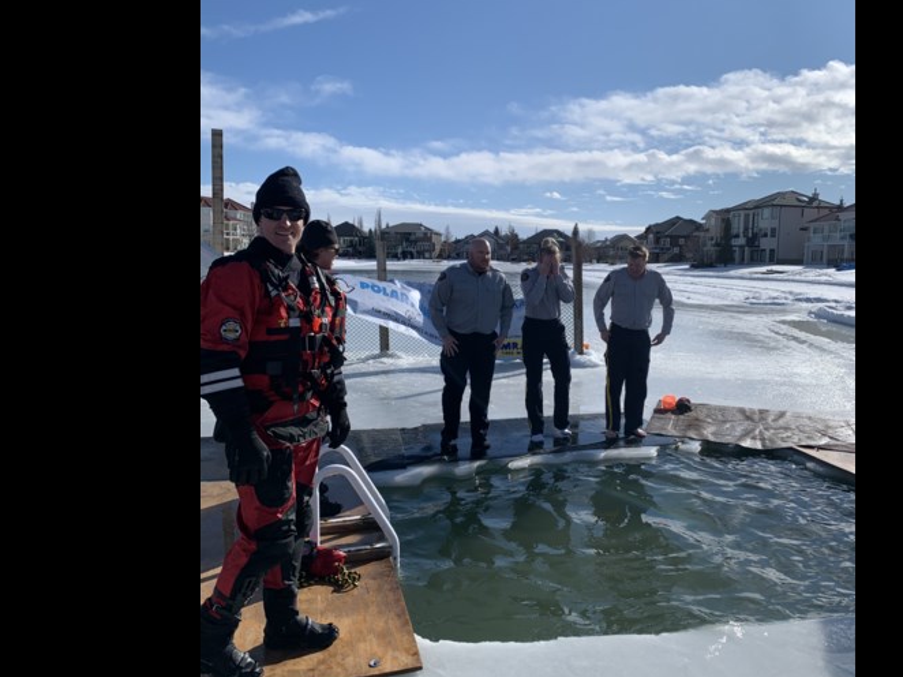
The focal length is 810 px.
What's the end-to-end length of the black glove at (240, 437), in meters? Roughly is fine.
~0.3 m
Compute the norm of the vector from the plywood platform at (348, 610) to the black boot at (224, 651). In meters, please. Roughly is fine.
~0.7 m
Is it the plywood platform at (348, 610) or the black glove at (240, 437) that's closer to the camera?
The black glove
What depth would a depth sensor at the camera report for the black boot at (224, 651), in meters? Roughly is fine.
~3.0 m
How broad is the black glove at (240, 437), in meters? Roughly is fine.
~0.1 m
